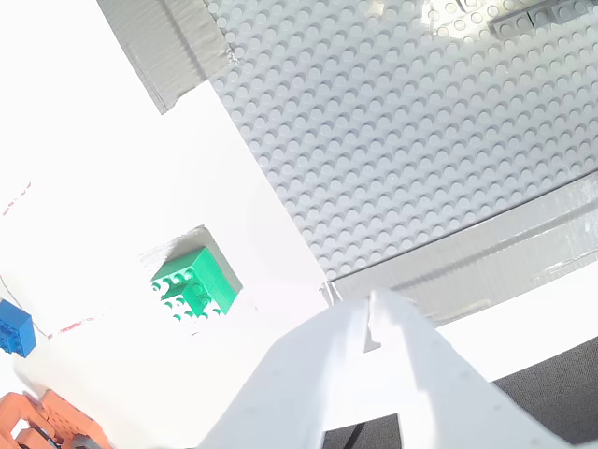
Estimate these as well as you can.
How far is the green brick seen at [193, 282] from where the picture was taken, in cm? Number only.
24.4

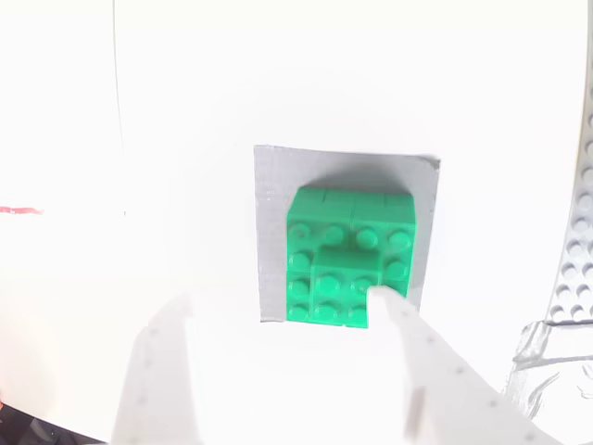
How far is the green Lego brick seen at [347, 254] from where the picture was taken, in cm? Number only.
12.2

